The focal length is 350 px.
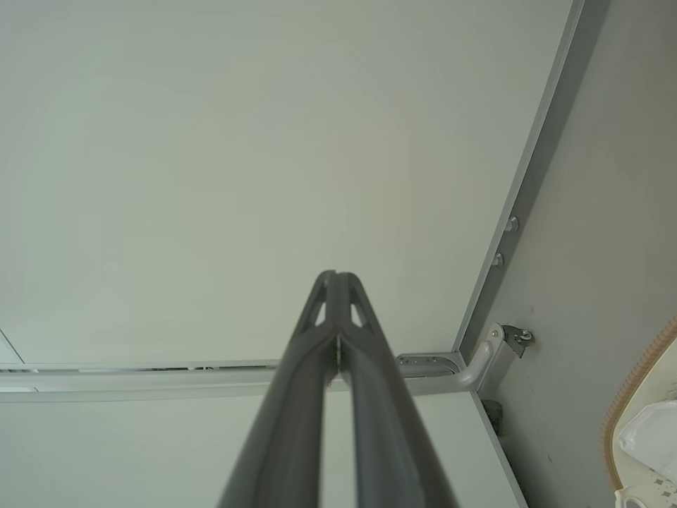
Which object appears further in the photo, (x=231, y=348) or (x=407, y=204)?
(x=231, y=348)

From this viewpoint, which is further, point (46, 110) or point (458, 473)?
point (458, 473)

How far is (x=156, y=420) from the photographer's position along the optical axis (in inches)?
28.84

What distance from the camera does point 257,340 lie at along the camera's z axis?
34.31 inches

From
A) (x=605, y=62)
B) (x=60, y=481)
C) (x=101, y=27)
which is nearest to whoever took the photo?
(x=101, y=27)

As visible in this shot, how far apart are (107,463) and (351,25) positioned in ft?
2.990

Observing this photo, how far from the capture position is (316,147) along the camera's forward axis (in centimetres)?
61.8

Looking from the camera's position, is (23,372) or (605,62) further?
(23,372)

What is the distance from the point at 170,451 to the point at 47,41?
0.757m

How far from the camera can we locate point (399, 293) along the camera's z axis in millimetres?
832

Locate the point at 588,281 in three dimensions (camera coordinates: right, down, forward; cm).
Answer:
(43.2, 4.7, 60.2)

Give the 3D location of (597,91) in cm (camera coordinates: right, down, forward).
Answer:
(43.3, -27.1, 57.2)

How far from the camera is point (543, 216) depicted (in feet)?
2.341

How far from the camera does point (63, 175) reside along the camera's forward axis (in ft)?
1.929

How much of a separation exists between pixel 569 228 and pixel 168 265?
79.3 cm

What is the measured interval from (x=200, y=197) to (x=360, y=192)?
1.002 feet

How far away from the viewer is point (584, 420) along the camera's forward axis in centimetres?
60.8

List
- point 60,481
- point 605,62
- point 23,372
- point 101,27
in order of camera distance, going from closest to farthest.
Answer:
point 101,27, point 605,62, point 60,481, point 23,372

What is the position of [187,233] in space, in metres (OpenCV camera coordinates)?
(-0.302, -0.040, 0.682)

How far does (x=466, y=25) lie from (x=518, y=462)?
2.942 feet

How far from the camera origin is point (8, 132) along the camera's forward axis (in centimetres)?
53.7

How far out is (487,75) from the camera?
57.2 centimetres

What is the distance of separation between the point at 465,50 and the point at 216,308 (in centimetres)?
71.1
